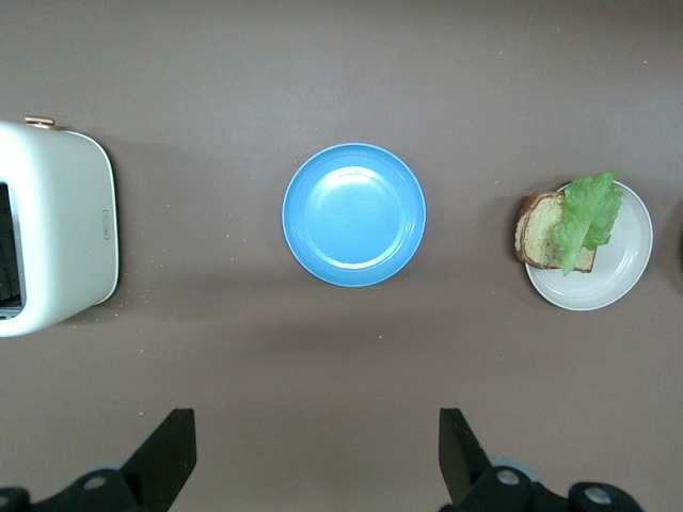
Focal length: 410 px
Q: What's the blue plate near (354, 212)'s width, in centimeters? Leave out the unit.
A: 19.8
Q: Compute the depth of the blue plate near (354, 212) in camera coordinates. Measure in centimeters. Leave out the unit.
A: 58.8
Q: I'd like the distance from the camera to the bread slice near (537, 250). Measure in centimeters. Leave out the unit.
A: 57.5
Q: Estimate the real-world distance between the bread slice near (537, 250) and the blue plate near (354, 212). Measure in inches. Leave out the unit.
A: 10.2
